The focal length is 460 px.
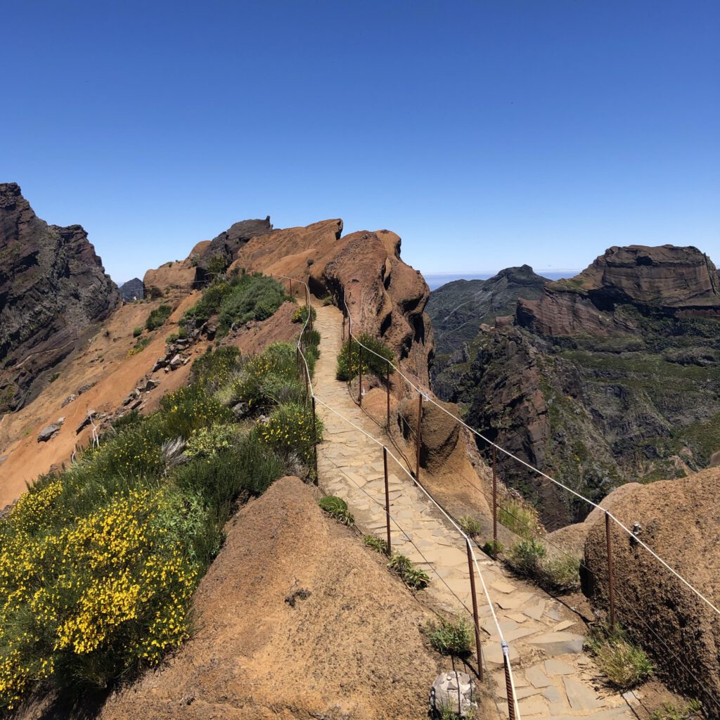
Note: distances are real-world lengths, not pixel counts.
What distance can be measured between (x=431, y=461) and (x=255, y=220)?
4175cm

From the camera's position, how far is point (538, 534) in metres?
8.30

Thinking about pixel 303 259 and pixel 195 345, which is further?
pixel 303 259

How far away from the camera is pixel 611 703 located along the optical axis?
3.98 metres

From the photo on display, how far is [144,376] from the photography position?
23.8 meters

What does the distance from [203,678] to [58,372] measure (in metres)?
50.9

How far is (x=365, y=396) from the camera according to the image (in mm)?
12039

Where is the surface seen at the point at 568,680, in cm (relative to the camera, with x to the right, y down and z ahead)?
(198, 304, 433)

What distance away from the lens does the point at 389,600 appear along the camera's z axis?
5078mm

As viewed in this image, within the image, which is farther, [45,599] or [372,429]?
[372,429]

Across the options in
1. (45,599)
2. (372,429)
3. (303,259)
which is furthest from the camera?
(303,259)

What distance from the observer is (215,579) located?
18.2ft

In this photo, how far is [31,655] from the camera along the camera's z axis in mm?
4695

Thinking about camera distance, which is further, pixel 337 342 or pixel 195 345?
pixel 195 345

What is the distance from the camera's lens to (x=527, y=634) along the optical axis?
499cm

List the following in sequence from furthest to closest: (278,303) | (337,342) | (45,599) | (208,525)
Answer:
(278,303)
(337,342)
(208,525)
(45,599)

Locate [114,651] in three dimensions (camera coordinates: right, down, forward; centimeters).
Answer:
(-253, 301, 470)

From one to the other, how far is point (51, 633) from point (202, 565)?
161 cm

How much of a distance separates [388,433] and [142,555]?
229 inches

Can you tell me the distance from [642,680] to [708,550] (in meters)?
1.31

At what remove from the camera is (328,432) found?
10.2 meters

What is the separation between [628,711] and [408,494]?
4.51m

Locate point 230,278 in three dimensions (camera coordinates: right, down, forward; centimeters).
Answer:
(-884, -556, 3123)
